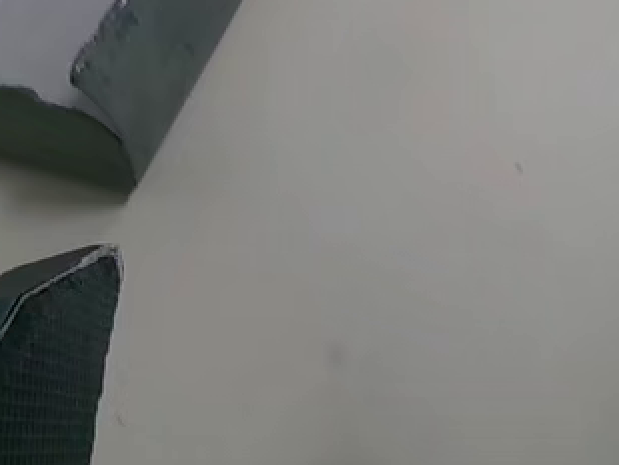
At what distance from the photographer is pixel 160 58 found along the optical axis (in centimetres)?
18.5

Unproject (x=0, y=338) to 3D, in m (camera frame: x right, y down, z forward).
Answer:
(-0.027, 0.009, 0.070)

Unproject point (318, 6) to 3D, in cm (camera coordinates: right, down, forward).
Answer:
(0.3, -6.4, 22.0)

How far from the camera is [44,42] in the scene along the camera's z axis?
0.220 meters

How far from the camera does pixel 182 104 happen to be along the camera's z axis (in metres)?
0.204

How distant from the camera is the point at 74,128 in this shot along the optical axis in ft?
0.586

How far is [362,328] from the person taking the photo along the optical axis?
0.167 m

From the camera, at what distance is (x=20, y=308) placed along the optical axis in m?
0.073

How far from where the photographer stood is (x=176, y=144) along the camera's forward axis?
0.198m

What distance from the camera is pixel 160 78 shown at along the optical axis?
0.612 feet

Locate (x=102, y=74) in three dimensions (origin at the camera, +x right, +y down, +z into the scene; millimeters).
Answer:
(-44, -34, 169)

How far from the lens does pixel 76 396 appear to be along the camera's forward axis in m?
0.086
